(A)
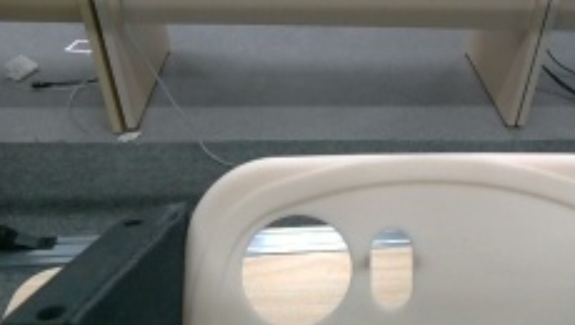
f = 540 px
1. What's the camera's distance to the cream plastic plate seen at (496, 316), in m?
0.08 metres
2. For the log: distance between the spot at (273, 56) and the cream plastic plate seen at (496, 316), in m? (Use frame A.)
2.00 metres
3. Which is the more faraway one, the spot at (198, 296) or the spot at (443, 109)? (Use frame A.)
the spot at (443, 109)
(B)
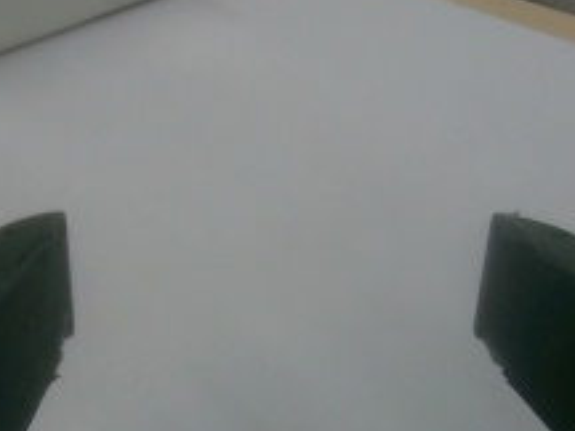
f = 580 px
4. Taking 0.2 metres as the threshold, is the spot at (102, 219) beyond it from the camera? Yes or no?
yes
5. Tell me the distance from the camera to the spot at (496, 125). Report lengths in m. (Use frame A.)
1.62 metres
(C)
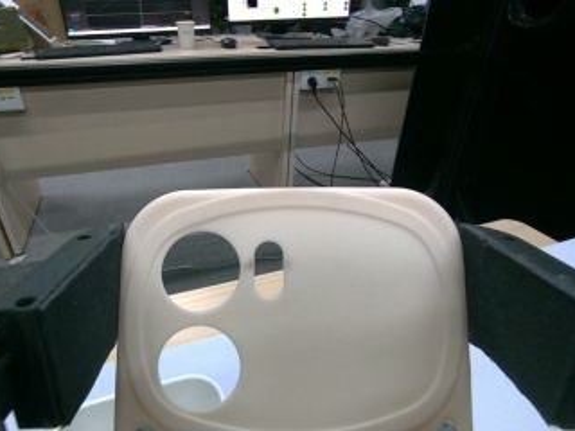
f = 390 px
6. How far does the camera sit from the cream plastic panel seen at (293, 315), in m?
0.09 metres
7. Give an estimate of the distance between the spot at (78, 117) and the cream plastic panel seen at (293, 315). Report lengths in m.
1.51 metres
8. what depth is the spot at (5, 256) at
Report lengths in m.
1.47 metres
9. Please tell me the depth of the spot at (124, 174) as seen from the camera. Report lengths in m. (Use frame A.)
1.52 metres
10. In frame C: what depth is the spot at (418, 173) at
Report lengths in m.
1.50 metres
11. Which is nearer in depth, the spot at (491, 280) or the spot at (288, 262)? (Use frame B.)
the spot at (491, 280)
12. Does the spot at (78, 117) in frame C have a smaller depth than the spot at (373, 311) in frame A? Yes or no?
no
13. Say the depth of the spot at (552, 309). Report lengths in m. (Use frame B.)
0.09 metres
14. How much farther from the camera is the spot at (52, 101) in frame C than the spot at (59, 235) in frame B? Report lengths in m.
1.20 metres
